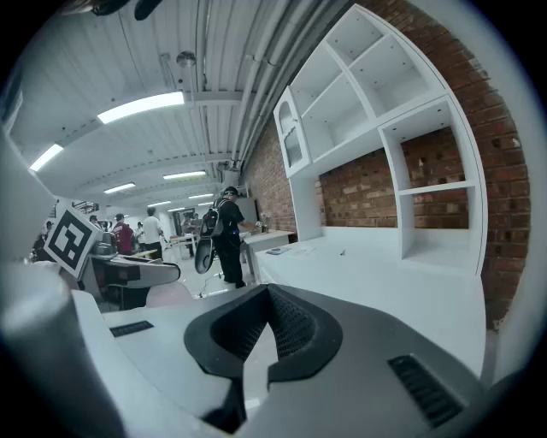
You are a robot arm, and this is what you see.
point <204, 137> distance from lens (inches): 93.2
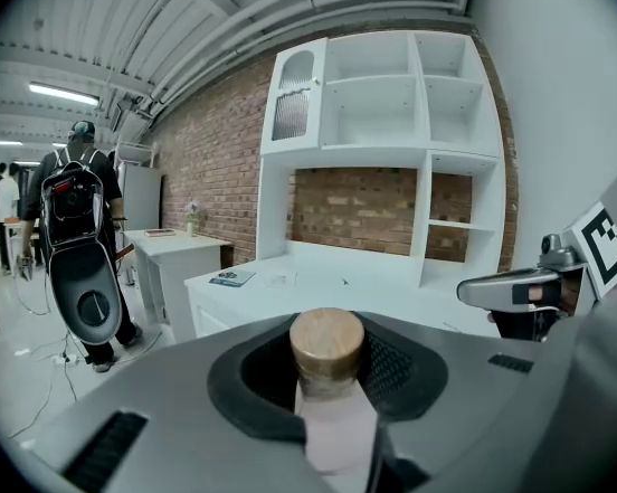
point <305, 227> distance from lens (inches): 40.9
